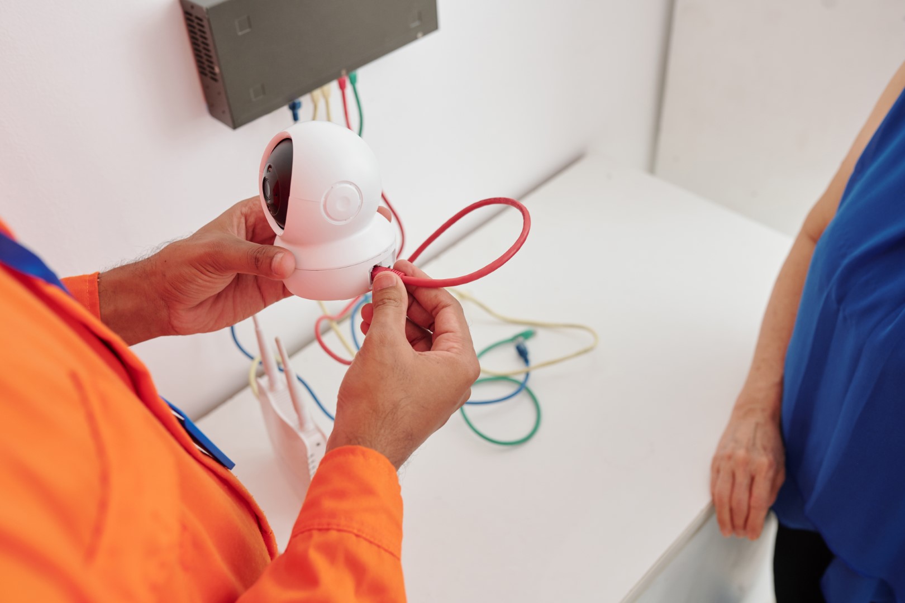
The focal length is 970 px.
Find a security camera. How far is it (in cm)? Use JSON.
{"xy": [325, 210], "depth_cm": 56.7}
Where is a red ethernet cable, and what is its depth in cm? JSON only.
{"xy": [441, 280], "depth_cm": 59.4}
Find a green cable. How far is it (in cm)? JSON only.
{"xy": [511, 381], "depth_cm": 84.4}
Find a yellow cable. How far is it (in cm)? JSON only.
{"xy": [538, 325], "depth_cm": 89.1}
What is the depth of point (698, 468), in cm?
77.2
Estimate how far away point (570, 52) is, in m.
1.02
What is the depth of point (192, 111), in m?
0.71
